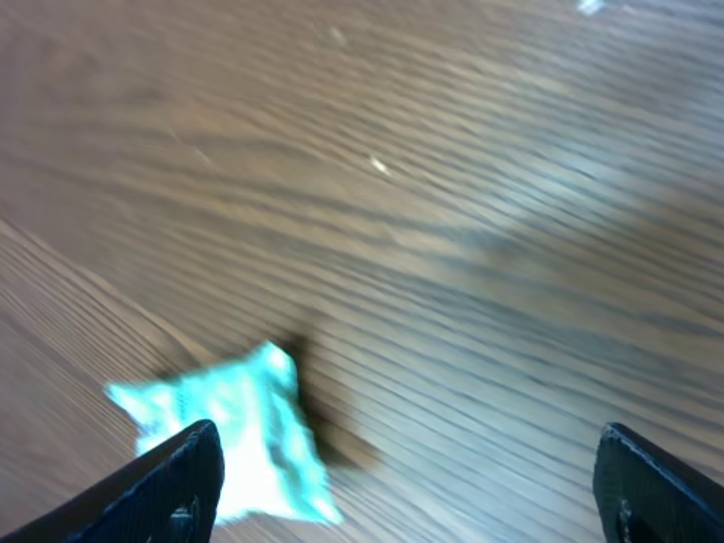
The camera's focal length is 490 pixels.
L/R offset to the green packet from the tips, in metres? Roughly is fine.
left 0.08 m
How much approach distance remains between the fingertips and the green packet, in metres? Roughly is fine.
0.12 m
